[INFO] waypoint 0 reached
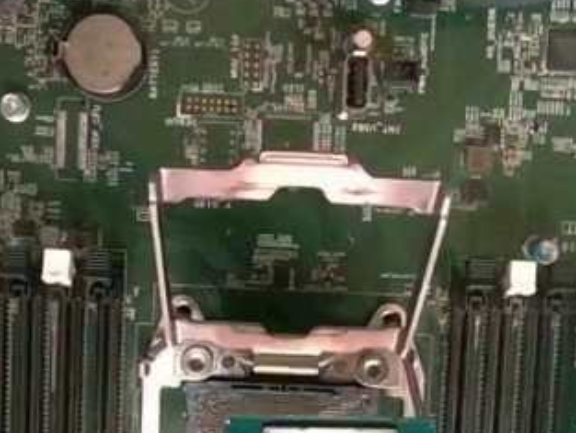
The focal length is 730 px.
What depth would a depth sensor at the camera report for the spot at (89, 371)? Approximately 7.7 inches.
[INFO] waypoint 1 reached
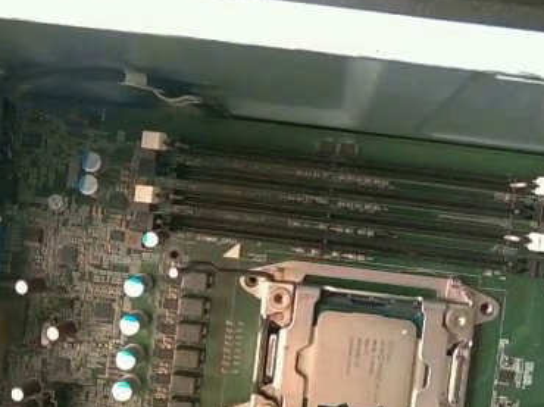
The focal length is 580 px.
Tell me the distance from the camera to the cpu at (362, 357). About 8.9 inches from the camera.
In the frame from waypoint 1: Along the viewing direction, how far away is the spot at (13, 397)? Its depth is about 9.3 inches.
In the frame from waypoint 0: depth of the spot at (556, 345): The camera is 7.8 inches from the spot at (556, 345).
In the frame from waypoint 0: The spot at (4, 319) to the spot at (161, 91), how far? Approximately 2.9 inches.
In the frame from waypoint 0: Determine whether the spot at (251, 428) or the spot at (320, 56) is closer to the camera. That would be the spot at (251, 428).
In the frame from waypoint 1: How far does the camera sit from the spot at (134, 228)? 8.9 inches.
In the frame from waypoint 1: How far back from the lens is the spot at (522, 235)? Roughly 8.5 inches.
